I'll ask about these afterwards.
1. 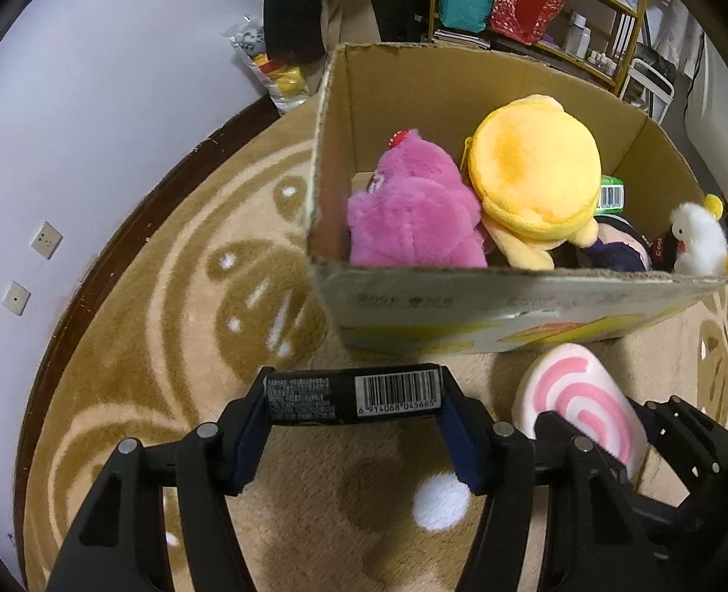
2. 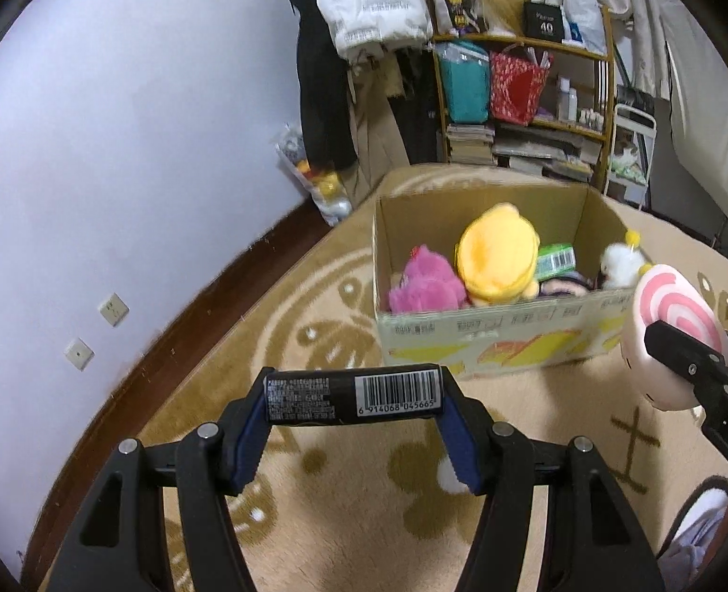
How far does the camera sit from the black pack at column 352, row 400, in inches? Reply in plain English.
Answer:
3.8 inches.
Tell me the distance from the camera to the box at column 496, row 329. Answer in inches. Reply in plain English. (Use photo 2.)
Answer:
7.1 inches from the camera.
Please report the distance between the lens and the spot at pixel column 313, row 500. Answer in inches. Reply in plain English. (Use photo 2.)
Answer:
That's 7.5 inches.
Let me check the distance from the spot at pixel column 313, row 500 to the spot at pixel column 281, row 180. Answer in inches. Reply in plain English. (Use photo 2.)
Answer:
Roughly 47.4 inches.
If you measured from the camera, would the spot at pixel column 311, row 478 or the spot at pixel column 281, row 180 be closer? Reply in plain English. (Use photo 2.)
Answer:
The spot at pixel column 311, row 478 is in front.
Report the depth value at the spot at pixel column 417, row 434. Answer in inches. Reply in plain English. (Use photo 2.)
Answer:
8.7 inches or so.
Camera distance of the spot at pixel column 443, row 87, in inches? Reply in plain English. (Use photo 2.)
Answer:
That's 33.9 inches.
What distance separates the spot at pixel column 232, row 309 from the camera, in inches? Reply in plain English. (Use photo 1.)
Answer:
7.2 inches or so.
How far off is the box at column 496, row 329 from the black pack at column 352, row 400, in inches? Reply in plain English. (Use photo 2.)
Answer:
Just about 5.0 inches.
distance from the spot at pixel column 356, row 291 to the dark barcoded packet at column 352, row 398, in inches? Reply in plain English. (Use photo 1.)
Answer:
I'd say 1.8 inches.
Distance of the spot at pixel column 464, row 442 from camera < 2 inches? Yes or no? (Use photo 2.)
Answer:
No
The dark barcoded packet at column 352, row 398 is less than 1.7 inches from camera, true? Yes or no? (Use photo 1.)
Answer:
No
